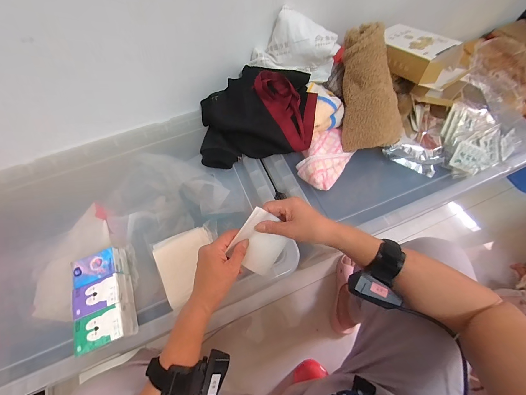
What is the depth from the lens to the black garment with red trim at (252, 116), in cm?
52.9
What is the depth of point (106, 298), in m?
0.378
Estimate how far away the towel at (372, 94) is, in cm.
51.4
